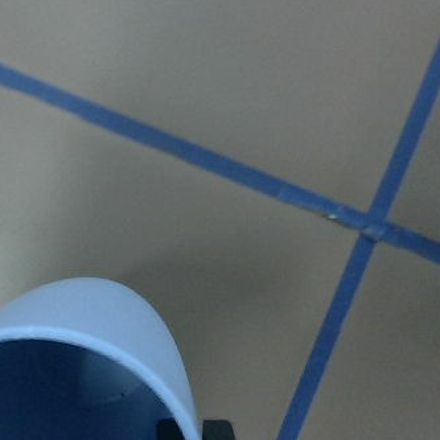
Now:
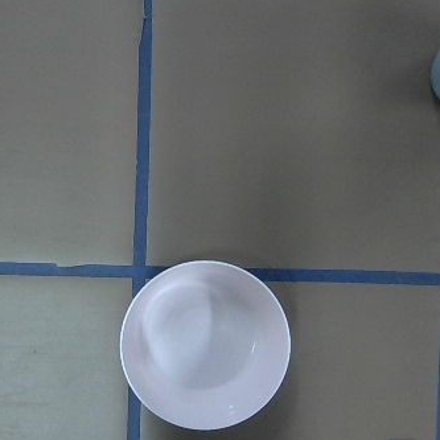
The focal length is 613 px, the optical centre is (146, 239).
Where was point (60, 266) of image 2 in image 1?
out of view
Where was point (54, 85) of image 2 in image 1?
out of view
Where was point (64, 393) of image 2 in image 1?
out of view
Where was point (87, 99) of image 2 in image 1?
out of view
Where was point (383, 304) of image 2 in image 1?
out of view
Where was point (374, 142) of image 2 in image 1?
hidden
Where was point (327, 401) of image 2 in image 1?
out of view
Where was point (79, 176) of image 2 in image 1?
out of view
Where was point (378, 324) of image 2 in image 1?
out of view
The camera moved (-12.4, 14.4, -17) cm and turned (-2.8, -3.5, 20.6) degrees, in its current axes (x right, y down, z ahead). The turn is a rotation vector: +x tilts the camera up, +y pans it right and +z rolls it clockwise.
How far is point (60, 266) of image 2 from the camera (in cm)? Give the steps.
Match in image 1: out of view, so can't triangulate
Estimated depth ≈ 47.5 cm
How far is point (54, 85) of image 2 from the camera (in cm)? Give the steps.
Match in image 1: out of view, so can't triangulate
Estimated depth ≈ 47.3 cm
